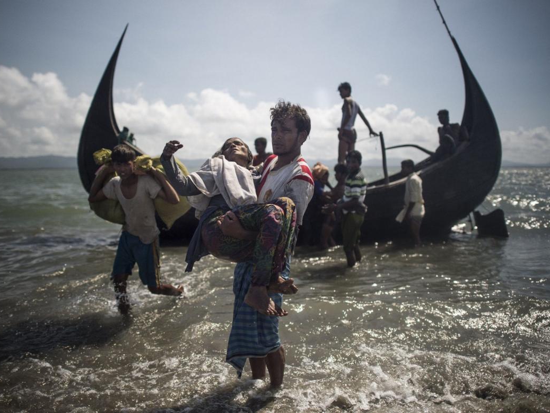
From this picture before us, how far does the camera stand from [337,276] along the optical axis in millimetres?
5750

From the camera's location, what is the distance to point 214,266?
6255mm

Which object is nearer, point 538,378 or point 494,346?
point 538,378

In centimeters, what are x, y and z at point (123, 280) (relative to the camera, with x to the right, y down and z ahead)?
(-170, 82, 391)

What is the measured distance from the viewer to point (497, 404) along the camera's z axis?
250cm

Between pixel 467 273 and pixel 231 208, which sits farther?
pixel 467 273

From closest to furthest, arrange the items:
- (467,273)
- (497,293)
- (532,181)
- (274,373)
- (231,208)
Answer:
(231,208)
(274,373)
(497,293)
(467,273)
(532,181)

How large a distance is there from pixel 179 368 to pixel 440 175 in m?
7.89

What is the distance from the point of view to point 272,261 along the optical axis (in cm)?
193

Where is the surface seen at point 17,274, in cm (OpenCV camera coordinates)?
(-413, 109, 552)

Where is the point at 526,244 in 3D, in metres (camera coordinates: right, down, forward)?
(5.72, 0.87, 8.50)

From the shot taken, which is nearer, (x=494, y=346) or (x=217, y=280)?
(x=494, y=346)

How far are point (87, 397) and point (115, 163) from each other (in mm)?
1979

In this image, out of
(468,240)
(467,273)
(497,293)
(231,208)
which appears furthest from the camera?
(468,240)

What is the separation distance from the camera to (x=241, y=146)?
2.41m

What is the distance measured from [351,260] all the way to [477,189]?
5211 millimetres

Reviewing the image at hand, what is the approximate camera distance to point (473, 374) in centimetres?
286

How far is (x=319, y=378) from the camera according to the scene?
279cm

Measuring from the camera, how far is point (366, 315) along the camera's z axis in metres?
4.06

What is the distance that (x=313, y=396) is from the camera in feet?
8.35

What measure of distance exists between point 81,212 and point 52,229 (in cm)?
505

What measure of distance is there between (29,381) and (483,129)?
34.5 feet

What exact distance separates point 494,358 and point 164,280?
4.32m
